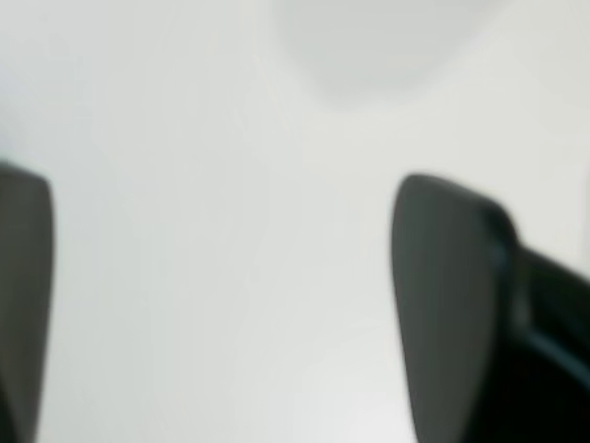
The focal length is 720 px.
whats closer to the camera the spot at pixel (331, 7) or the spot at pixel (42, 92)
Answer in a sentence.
Between the spot at pixel (42, 92) and the spot at pixel (331, 7), the nearer to the camera turns out to be the spot at pixel (42, 92).
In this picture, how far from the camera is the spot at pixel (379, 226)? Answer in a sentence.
From the viewpoint of this photo, the spot at pixel (379, 226) is 243 millimeters away.
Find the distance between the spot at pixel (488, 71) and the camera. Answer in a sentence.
The spot at pixel (488, 71) has a depth from the camera of 265 millimeters.
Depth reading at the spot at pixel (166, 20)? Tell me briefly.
The spot at pixel (166, 20) sits 231 millimeters from the camera.
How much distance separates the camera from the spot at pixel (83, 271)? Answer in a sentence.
From where the picture was taken, the spot at pixel (83, 271) is about 210 millimeters away.
